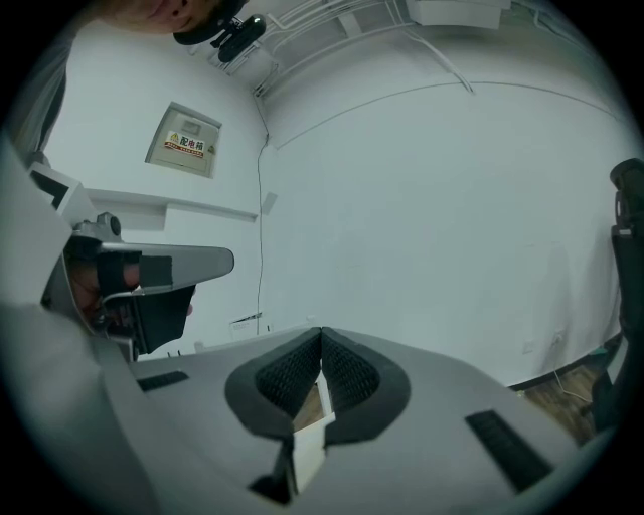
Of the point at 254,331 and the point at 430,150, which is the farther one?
the point at 254,331

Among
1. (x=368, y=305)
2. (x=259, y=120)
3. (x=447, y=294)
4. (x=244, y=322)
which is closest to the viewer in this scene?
(x=447, y=294)

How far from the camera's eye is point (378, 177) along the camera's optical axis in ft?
2.540

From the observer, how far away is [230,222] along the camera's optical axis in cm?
97.0

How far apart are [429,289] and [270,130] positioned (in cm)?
182.5

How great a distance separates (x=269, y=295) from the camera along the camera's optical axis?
1.174 meters

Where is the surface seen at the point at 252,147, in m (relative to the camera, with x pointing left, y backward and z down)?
(0.599, -1.074, -0.939)

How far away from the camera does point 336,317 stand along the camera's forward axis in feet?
2.994

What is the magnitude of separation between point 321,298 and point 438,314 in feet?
2.216

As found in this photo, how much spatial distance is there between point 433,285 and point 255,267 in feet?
3.782

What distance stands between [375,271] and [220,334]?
1.021 m

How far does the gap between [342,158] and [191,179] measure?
94.8cm

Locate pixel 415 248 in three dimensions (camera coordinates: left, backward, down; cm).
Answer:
(-46.7, -69.6, -4.0)

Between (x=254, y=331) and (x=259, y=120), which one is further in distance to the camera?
(x=259, y=120)

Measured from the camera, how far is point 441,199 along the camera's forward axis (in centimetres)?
62.2

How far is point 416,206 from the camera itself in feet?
2.251

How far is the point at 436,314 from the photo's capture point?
0.638 m

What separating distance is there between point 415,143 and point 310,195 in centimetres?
72.2

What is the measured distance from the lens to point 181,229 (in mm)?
683

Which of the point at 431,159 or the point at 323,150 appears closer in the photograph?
the point at 431,159

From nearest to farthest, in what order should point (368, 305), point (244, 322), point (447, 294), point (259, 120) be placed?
point (447, 294)
point (368, 305)
point (244, 322)
point (259, 120)

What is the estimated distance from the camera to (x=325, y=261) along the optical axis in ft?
3.104

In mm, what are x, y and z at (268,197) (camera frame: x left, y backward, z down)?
(419, -1107, -461)
